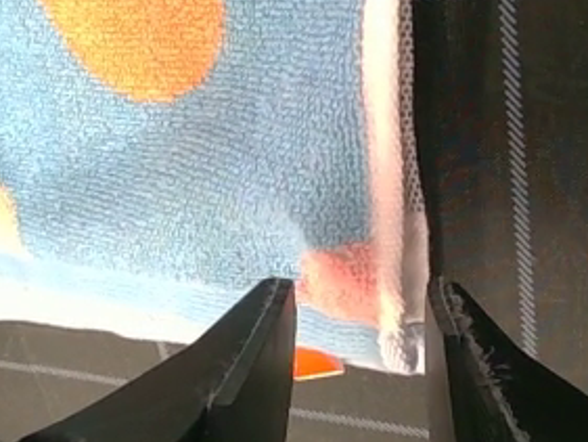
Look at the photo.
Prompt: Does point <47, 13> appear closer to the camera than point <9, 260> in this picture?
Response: yes

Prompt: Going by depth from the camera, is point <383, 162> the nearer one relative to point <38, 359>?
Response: yes

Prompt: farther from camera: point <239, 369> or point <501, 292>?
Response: point <501, 292>

